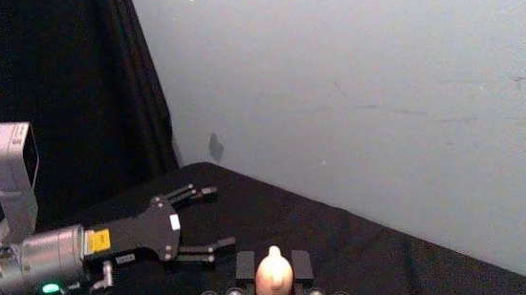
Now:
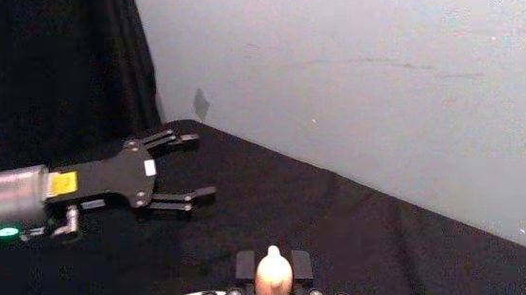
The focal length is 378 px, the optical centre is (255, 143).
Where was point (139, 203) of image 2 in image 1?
[167, 257]
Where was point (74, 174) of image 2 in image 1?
[107, 231]
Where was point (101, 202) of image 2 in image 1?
[132, 257]
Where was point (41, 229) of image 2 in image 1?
[78, 283]
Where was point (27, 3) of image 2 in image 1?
[52, 63]
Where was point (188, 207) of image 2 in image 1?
[212, 258]
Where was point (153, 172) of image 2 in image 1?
[178, 226]
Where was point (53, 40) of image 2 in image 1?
[75, 94]
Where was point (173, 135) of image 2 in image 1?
[194, 189]
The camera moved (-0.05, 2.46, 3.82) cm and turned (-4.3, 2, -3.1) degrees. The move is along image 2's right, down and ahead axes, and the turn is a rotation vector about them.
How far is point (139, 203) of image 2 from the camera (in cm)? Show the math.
Same point in image 1: (167, 257)
Lens distortion: small
With the camera's turn undone = (167, 257) rotated by (4.3, -2, 3.1) degrees = (150, 222)
Shift in y = 222 − 203 = 19 px
Pixels from centre = 222 − 143 = 79 px
Depth = (focal length × move down − pixels from centre × move ahead) ÷ shift = (378 × 2.46 − 79 × 3.82) ÷ 19 = (929.88 − 301.78) ÷ 19 = 628.1 ÷ 19 = 33.1 cm
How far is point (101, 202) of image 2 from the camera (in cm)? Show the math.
Same point in image 1: (132, 257)
Lens distortion: small
With the camera's turn undone = (132, 257) rotated by (4.3, -2, 3.1) degrees = (115, 221)
Shift in y = 221 − 202 = 19 px
Pixels from centre = 221 − 143 = 78 px
Depth = (focal length × move down − pixels from centre × move ahead) ÷ shift = (378 × 2.46 − 78 × 3.82) ÷ 19 = (929.88 − 297.96) ÷ 19 = 631.92 ÷ 19 = 33.3 cm
